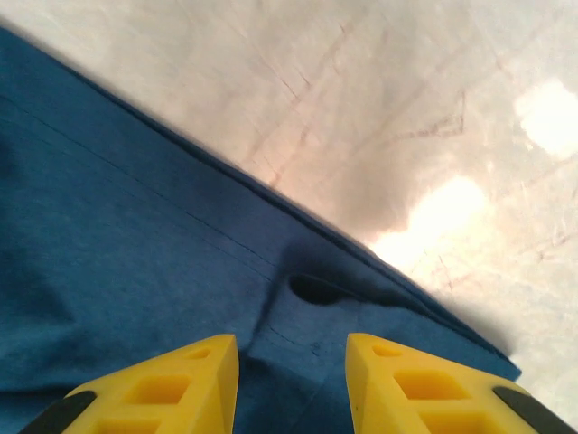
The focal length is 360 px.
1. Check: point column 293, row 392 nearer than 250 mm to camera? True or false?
True.
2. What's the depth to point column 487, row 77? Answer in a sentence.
The distance from the camera to point column 487, row 77 is 85 mm.
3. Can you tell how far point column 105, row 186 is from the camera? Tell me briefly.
Point column 105, row 186 is at a depth of 116 mm.
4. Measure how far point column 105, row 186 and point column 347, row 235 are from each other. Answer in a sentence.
Measured in 3D, the distance from point column 105, row 186 to point column 347, row 235 is 80 mm.
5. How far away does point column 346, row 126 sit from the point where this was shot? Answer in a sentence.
Looking through the camera, point column 346, row 126 is about 96 mm away.
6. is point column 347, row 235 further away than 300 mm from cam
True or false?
False.
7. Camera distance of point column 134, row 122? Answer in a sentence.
Point column 134, row 122 has a depth from the camera of 105 mm.
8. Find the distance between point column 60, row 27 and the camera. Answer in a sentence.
By my estimate, point column 60, row 27 is 95 mm from the camera.
